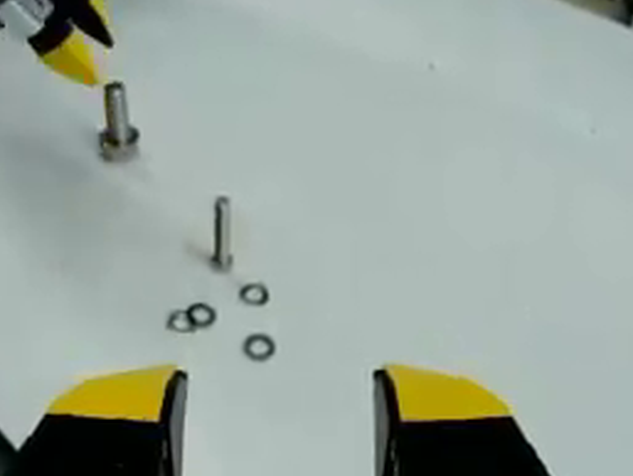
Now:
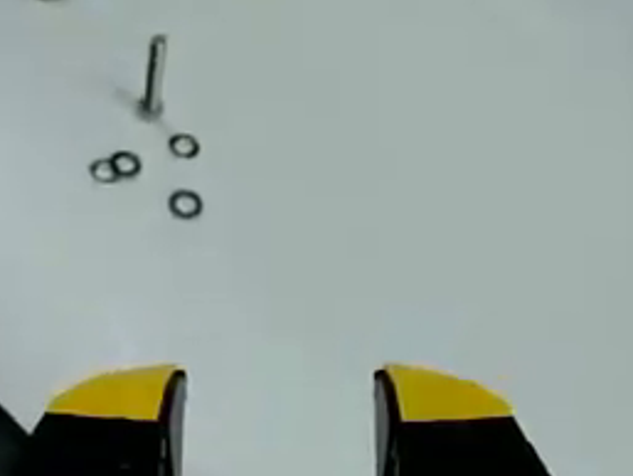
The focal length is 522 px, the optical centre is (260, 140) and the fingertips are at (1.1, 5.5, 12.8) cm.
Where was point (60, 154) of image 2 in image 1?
[138, 308]
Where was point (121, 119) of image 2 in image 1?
[193, 273]
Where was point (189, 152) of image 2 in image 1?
[260, 299]
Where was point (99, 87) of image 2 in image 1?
[170, 245]
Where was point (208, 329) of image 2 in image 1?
[284, 462]
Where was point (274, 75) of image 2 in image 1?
[335, 219]
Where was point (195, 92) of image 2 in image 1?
[264, 244]
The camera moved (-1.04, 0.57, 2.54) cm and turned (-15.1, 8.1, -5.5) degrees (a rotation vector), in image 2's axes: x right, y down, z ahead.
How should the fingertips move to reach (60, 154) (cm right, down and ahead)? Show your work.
In image 1: (138, 308)
Lens distortion: small
With the camera's turn undone = (138, 308) rotated by (15.1, -8.1, 5.5) degrees = (55, 153)
Shift in x = 55 - 60 = -5 px, too small to triangulate
Depth by eye ≈ 29.1 cm
Right of the camera ≈ -11.8 cm
Down from the camera ≈ 0.8 cm
Offset = (right, down, depth) - fingertips = (-11.8, 0.8, 29.1) - (1.1, 5.5, 12.8) = (-12.9, -4.7, 16.3) cm
Would the fingertips close on that exact spot? no
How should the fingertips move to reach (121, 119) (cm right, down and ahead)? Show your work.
In image 1: (193, 273)
Lens distortion: small
With the camera's turn undone = (193, 273) rotated by (15.1, -8.1, 5.5) degrees = (113, 124)
Shift in x = 113 - 121 = -8 px, too small to triangulate
Depth by eye ≈ 31.8 cm
Right of the camera ≈ -8.7 cm
Down from the camera ≈ -1.3 cm
Offset = (right, down, depth) - fingertips = (-8.7, -1.3, 31.8) - (1.1, 5.5, 12.8) = (-9.8, -6.8, 19.0) cm
Would the fingertips close on that exact spot? no
